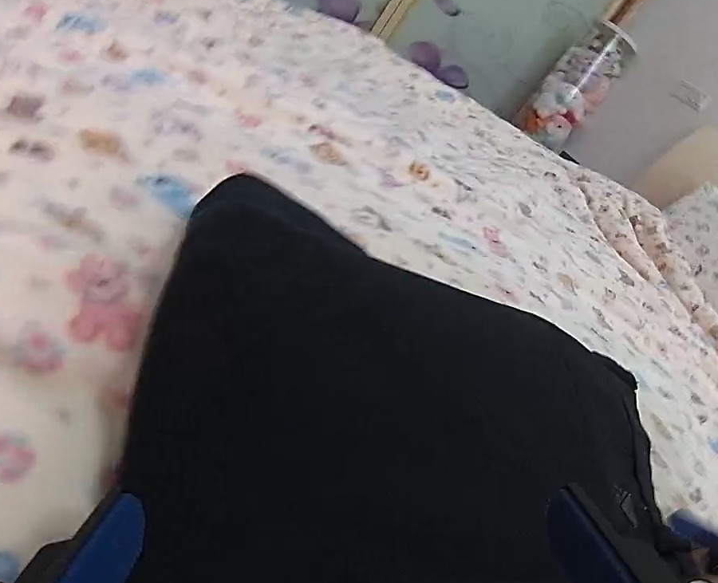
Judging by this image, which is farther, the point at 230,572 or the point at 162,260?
the point at 162,260

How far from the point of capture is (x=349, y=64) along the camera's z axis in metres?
0.928

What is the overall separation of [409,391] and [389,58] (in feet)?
3.523

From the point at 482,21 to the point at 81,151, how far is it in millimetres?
2176

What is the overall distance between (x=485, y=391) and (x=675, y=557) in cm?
19.9

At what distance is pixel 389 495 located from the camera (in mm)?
159

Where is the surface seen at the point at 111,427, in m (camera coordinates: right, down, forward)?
(-0.081, 0.042, 0.141)

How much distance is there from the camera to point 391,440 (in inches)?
6.89

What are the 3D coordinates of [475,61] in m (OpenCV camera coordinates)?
(0.539, -1.083, 2.069)

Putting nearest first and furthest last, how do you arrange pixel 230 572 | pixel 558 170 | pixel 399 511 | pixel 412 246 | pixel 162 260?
pixel 230 572 < pixel 399 511 < pixel 162 260 < pixel 412 246 < pixel 558 170

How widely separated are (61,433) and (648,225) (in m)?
1.324

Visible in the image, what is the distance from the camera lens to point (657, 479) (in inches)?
12.87

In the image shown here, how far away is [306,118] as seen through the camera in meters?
0.462

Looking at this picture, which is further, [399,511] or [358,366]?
[358,366]

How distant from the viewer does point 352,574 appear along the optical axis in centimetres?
13.2

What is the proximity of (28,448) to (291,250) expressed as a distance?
0.132m

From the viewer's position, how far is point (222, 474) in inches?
5.31

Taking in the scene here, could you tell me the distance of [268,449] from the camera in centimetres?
14.8

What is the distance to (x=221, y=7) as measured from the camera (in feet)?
2.522

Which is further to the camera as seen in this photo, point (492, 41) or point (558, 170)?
point (492, 41)

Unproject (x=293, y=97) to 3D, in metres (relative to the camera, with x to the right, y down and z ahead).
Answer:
(-0.073, -0.223, 0.527)

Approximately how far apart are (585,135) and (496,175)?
1.506 meters

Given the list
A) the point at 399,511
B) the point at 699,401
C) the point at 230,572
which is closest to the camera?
the point at 230,572
